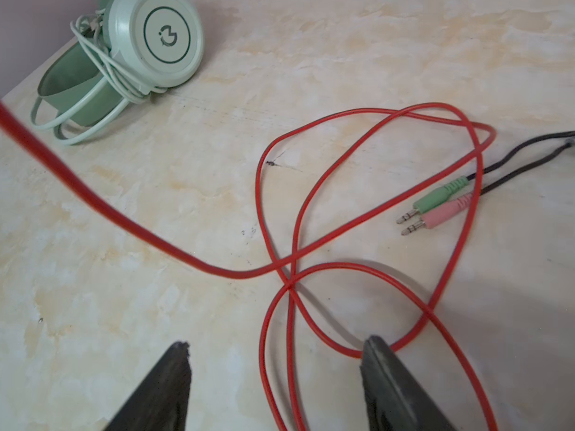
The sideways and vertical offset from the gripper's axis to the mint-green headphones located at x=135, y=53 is 0.131 meters left and 0.047 meters up.
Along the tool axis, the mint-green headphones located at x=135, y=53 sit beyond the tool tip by 0.265 meters.
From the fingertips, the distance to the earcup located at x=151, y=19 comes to 0.315 meters.
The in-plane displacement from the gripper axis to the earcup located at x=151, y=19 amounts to 0.117 meters left and 0.074 meters up.
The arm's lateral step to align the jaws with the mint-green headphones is 0.131 meters left.
